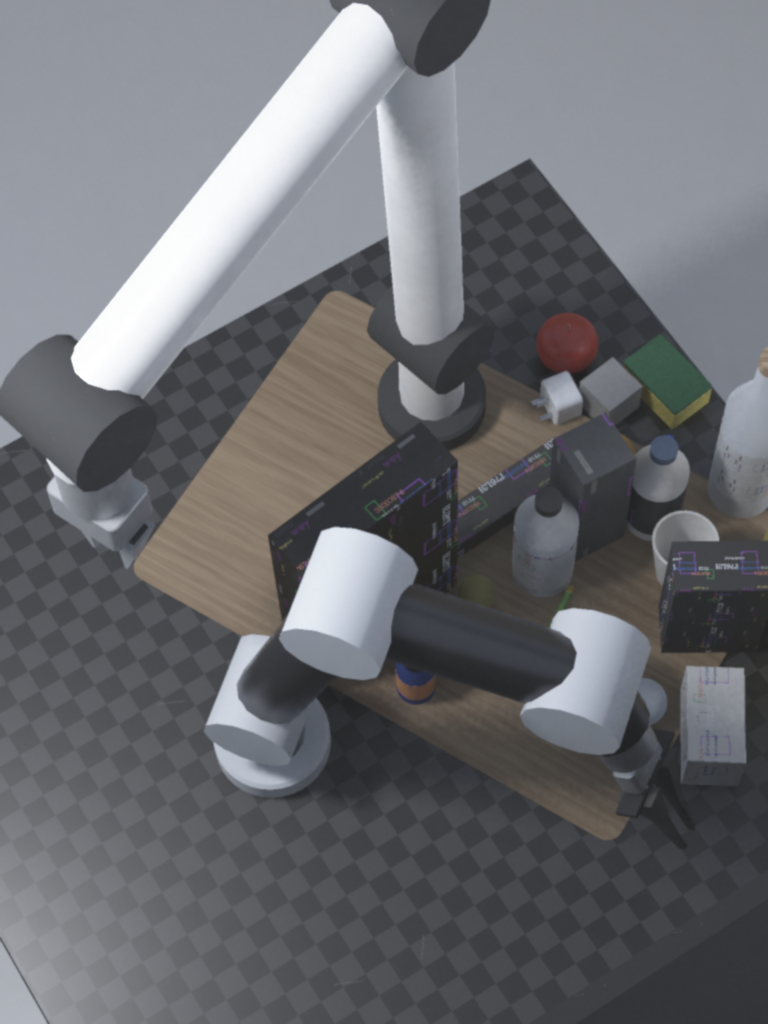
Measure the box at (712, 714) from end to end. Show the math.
Actual size ≈ 12.6 cm
Opposite edges: (712, 667), (713, 784)
Size in the image = √((713 − 712)² + (784 − 667)²) = 117 px
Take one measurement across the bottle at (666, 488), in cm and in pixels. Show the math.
Actual size ≈ 5.7 cm
Opposite edges: (633, 484), (685, 491)
Size in the image = √((685 − 633)² + (491 − 484)²) = 52 px
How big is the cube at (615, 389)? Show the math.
Actual size ≈ 6.6 cm
Opposite edges: (587, 411), (632, 377)
Size in the image = √((632 − 587)² + (411 − 377)²) = 56 px
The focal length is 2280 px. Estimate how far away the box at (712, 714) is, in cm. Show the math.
Depth = focal length × actual size ÷ size in the image = 2280 × 12.6 ÷ 117 = 245.5 cm
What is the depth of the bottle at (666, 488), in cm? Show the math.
Depth = focal length × actual size ÷ size in the image = 2280 × 5.7 ÷ 52 = 249.9 cm
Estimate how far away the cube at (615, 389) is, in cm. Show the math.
Depth = focal length × actual size ÷ size in the image = 2280 × 6.6 ÷ 56 = 268.7 cm
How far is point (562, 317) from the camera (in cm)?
265.5
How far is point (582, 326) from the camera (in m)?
2.648
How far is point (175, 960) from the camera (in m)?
2.399
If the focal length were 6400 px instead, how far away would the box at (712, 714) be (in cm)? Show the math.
Depth = focal length × actual size ÷ size in the image = 6400 × 12.6 ÷ 117 = 689.2 cm
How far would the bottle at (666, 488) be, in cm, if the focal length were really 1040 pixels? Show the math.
Depth = focal length × actual size ÷ size in the image = 1040 × 5.7 ÷ 52 = 114.0 cm
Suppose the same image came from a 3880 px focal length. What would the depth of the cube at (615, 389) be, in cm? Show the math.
Depth = focal length × actual size ÷ size in the image = 3880 × 6.6 ÷ 56 = 457.3 cm
